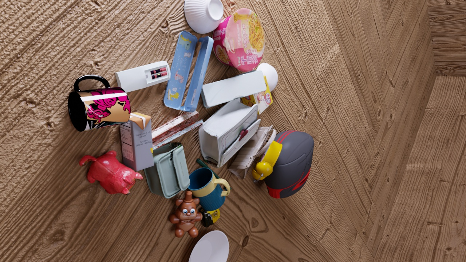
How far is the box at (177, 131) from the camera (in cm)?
88.0
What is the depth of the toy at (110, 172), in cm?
73.8
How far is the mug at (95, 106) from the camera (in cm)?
70.7
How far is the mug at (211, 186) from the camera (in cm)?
96.8
